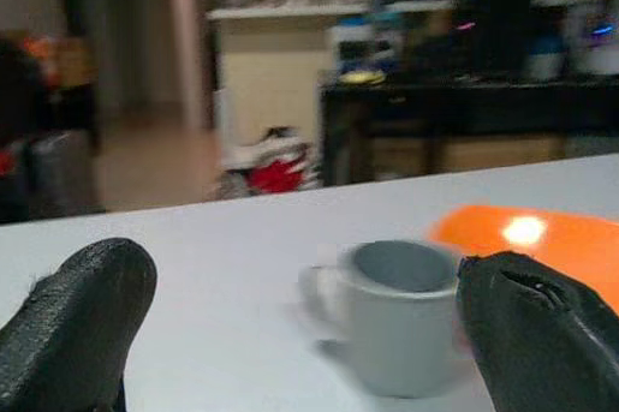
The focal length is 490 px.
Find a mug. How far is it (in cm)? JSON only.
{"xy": [398, 315], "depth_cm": 29.1}
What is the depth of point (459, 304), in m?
0.102
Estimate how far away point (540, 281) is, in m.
0.077
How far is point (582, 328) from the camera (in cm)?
6.7
